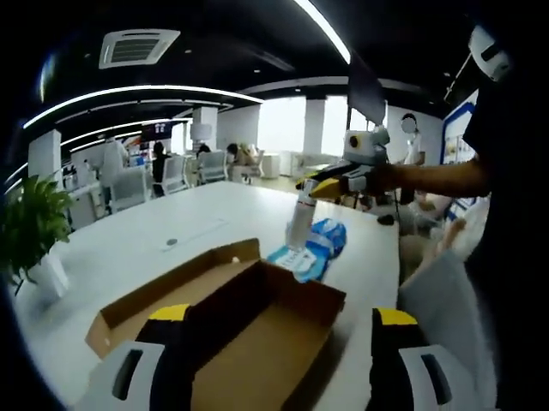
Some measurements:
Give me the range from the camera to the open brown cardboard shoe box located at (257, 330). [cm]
roughly 26.1 cm

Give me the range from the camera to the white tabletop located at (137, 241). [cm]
roughly 46.6 cm

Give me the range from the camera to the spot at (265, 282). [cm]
roughly 31.1 cm

